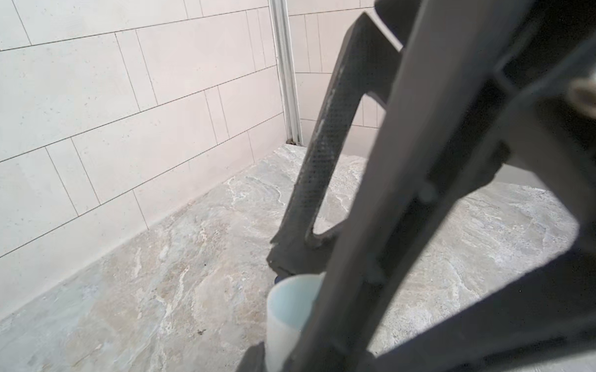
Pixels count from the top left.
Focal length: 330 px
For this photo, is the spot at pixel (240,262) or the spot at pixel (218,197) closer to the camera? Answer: The spot at pixel (240,262), it seems.
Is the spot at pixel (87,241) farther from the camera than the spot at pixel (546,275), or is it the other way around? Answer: Farther: the spot at pixel (87,241)
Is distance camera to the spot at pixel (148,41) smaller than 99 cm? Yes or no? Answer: yes
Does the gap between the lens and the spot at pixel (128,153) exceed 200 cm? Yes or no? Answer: no
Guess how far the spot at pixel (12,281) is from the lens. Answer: Approximately 52.1 cm.
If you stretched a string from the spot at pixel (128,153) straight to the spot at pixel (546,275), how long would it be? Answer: They're about 67.2 cm apart.
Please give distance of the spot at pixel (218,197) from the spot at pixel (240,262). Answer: Somewhere around 22.1 cm.
